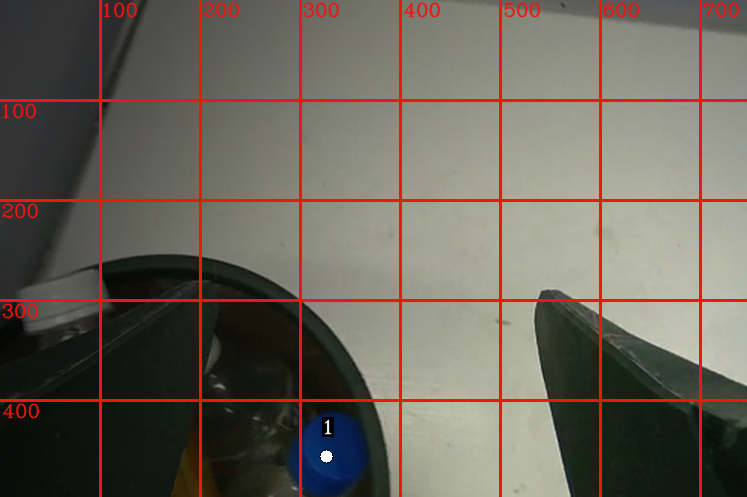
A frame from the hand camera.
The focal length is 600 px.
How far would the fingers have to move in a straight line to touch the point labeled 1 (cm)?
Distance is 11.4 cm.
